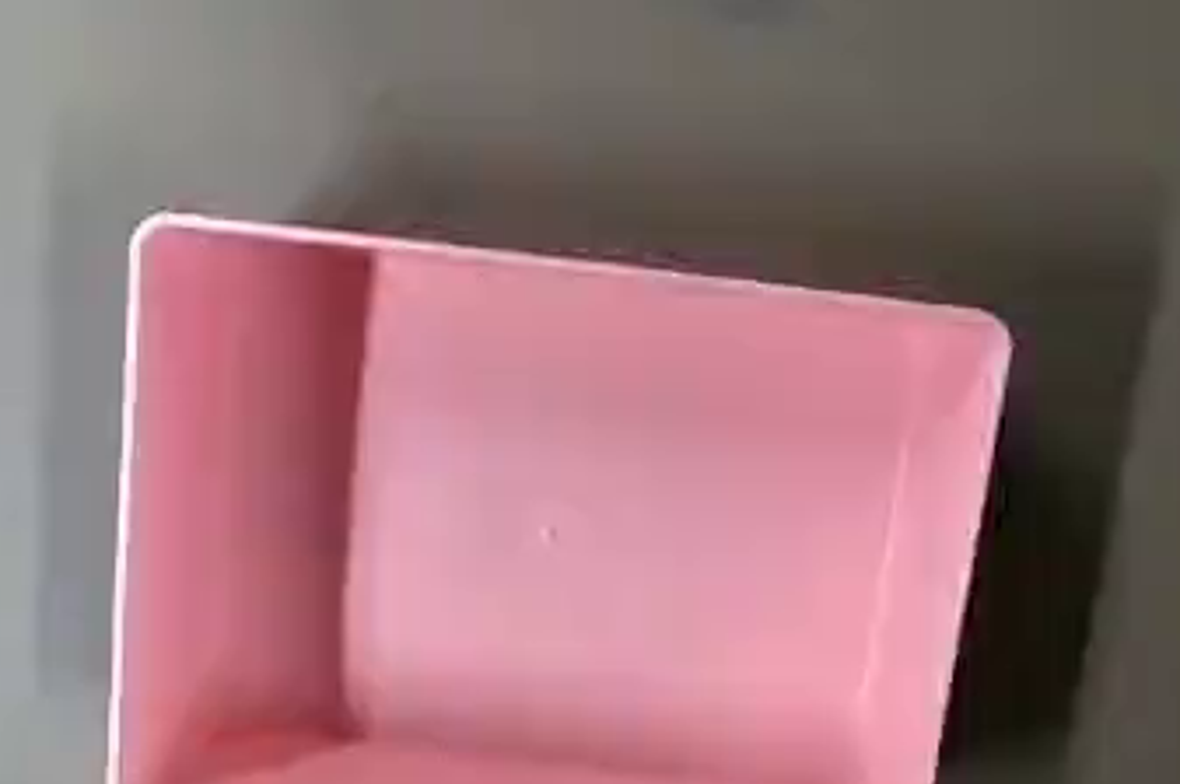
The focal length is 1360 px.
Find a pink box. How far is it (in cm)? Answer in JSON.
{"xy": [554, 572], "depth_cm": 61.1}
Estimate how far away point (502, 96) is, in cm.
57.3
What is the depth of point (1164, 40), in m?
0.558
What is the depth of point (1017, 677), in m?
0.616
